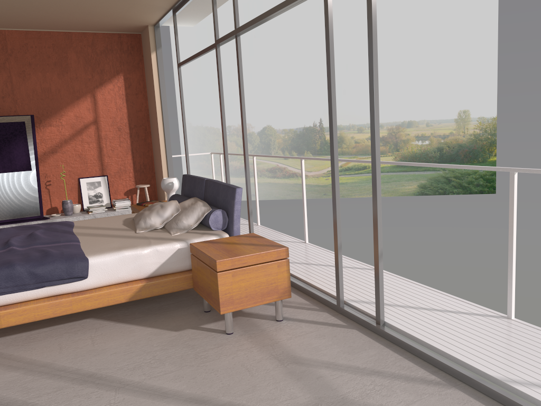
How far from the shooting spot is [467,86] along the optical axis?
22.0 meters

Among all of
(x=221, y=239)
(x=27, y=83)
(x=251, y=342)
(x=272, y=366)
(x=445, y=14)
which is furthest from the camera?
(x=445, y=14)

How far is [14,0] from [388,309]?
5.63 meters

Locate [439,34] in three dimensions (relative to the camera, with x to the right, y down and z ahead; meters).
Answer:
(7.88, -7.85, 21.86)

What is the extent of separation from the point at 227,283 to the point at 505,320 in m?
1.87

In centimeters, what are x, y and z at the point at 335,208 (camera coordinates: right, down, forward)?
(48, 4, 345)

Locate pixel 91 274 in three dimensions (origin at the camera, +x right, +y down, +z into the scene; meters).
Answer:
(-1.35, 0.54, 3.52)

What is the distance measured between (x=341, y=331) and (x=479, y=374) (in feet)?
3.20

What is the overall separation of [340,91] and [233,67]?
5.70 m

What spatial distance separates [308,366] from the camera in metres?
2.83

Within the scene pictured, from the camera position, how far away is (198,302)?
4017mm

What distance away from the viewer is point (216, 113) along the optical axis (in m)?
24.9

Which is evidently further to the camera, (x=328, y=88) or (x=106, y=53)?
(x=106, y=53)

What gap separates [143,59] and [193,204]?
15.1ft

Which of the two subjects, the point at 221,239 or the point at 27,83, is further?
the point at 27,83

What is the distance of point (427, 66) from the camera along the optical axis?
22.2 metres

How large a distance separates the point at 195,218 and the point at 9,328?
1.71 m

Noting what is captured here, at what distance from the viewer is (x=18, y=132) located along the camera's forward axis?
6.93 metres

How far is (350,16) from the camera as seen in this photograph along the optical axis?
74.2 ft

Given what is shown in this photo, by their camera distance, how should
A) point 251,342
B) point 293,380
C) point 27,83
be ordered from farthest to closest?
point 27,83 > point 251,342 > point 293,380

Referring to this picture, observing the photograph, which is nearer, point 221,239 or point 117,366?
point 117,366

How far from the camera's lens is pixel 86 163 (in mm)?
7773

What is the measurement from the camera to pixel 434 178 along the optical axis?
23.0m
